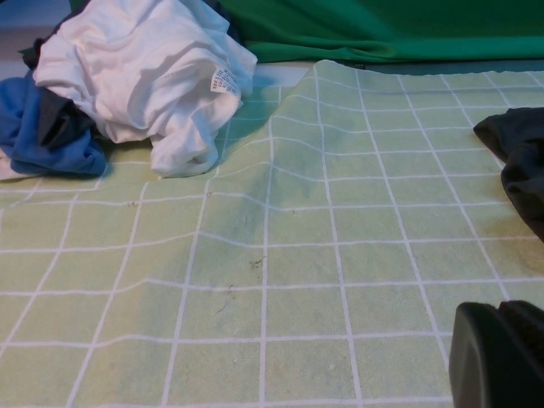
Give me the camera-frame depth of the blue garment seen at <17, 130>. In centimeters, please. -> 41.2 cm
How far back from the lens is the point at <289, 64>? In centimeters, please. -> 60.8 cm
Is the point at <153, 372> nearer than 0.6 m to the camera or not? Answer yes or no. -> Yes
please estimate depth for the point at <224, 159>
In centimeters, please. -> 43.2 cm
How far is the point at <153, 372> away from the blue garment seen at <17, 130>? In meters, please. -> 0.248 m
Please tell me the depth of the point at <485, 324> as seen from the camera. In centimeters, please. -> 10.0 cm
